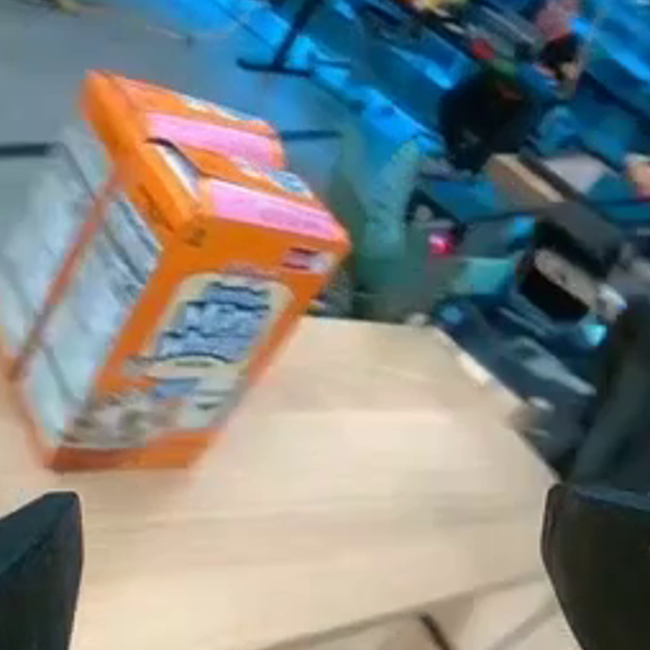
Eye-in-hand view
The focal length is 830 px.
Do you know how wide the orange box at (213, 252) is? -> About 8.3 cm.
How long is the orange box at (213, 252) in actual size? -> About 12.8 cm.
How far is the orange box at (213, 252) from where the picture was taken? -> About 26.5 cm.
